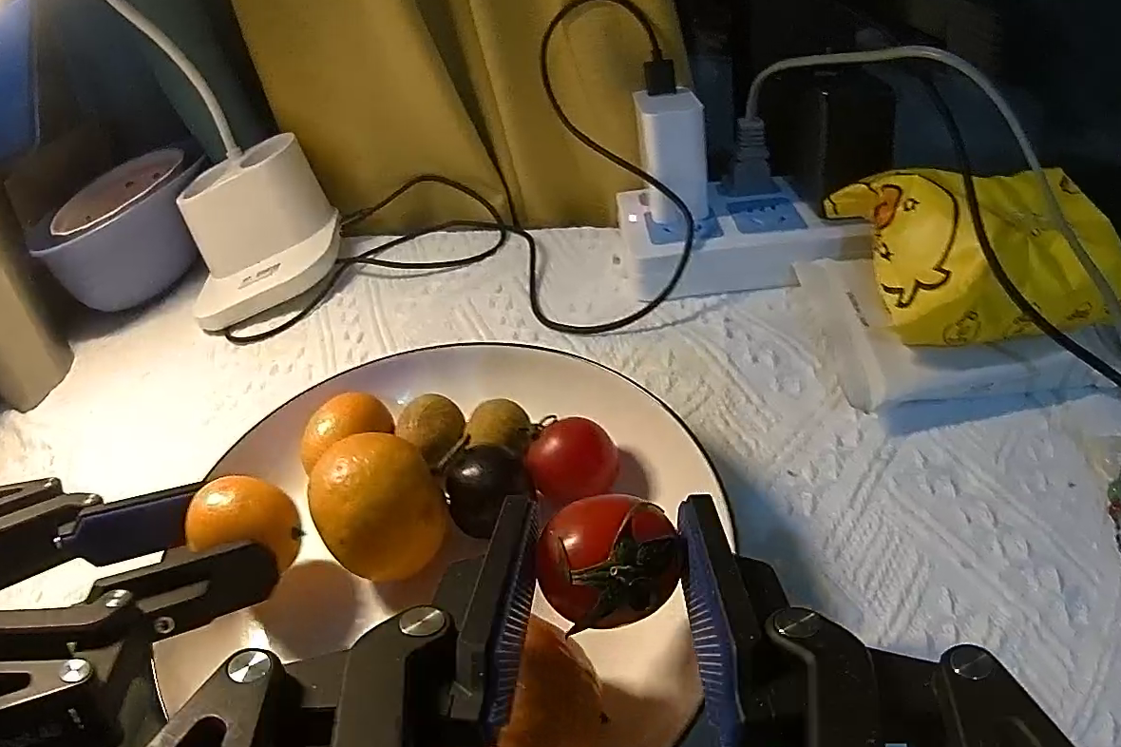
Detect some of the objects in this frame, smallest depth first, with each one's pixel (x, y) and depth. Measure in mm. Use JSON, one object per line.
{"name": "small brown fruit", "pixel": [501, 422], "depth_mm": 185}
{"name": "small brown fruit", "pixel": [434, 424], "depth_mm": 186}
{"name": "white power strip", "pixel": [748, 242], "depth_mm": 258}

